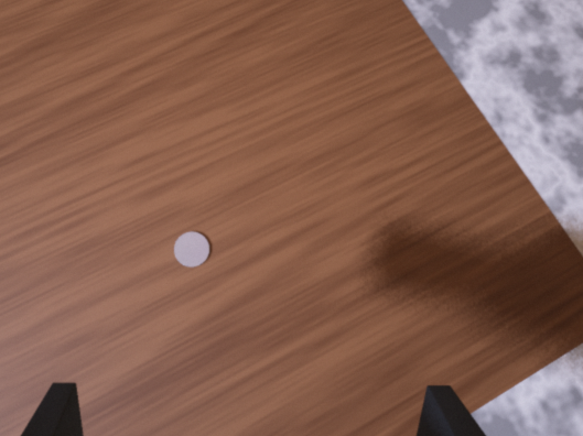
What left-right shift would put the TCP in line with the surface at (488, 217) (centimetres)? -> right 14.4
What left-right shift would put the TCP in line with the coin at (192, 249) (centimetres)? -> left 2.5
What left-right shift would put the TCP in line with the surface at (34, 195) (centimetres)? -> left 11.3
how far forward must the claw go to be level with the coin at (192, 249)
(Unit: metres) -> 0.145
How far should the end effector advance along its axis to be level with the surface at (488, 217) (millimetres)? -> 163
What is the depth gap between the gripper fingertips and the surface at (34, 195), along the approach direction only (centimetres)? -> 16.3
